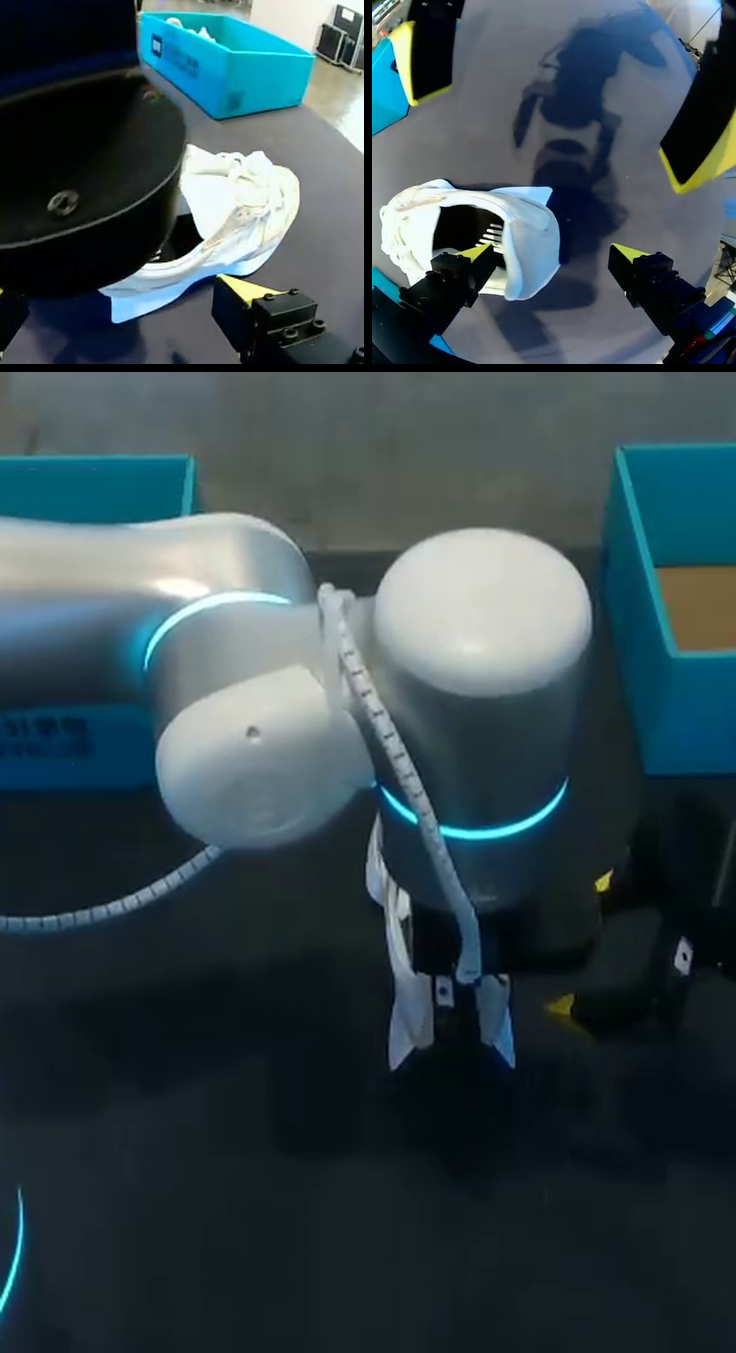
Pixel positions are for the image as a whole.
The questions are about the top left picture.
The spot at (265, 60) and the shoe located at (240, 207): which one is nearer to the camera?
the shoe located at (240, 207)
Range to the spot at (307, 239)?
about 0.330 m
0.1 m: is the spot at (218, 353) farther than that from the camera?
yes
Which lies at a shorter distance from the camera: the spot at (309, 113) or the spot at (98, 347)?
the spot at (98, 347)
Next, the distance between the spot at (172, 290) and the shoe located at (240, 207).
about 0.104 m
